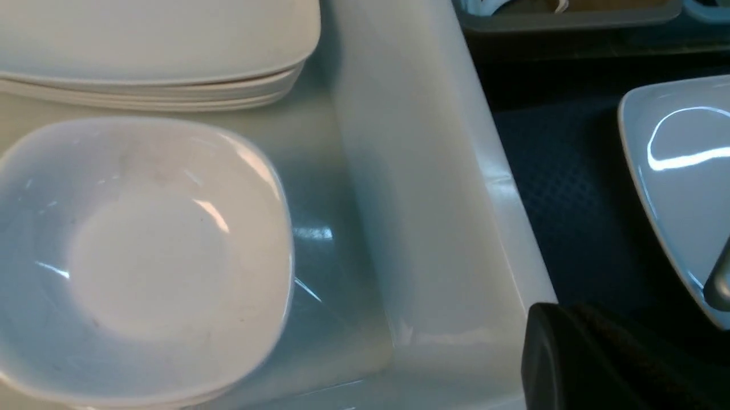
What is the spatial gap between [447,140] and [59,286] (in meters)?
0.192

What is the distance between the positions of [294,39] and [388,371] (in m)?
0.225

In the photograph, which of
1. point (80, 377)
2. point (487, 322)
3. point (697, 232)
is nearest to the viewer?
point (80, 377)

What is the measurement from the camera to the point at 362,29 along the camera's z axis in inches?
13.04

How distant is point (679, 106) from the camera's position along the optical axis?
1.619ft

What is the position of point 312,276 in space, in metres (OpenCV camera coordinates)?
(-0.037, 0.045, 0.351)

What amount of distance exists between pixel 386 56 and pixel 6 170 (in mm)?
201

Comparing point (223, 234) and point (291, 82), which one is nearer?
point (223, 234)

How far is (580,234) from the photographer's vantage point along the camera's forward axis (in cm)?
41.7

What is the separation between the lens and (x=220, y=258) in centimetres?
24.9

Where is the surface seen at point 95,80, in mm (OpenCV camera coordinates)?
(-155, -75, 296)

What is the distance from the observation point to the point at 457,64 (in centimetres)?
26.5

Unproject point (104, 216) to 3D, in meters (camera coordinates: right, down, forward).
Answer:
(-0.124, 0.002, 0.244)

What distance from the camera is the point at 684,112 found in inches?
19.44

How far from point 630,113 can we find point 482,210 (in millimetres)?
303

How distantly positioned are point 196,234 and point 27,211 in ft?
0.230

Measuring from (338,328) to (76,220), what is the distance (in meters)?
0.173

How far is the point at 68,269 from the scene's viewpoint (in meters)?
0.231

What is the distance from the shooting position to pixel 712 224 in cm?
45.7

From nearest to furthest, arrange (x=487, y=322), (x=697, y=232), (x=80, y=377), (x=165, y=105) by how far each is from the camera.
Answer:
(x=80, y=377) < (x=487, y=322) < (x=165, y=105) < (x=697, y=232)

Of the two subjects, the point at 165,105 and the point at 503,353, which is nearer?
the point at 503,353

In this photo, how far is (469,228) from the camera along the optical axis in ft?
0.840

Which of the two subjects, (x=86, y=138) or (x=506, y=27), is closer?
(x=86, y=138)
